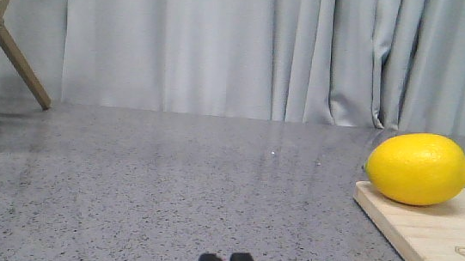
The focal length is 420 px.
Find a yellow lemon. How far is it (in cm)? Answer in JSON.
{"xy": [419, 169], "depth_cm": 36.7}
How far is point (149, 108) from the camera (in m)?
0.77
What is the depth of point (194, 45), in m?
0.75
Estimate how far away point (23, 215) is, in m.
0.35
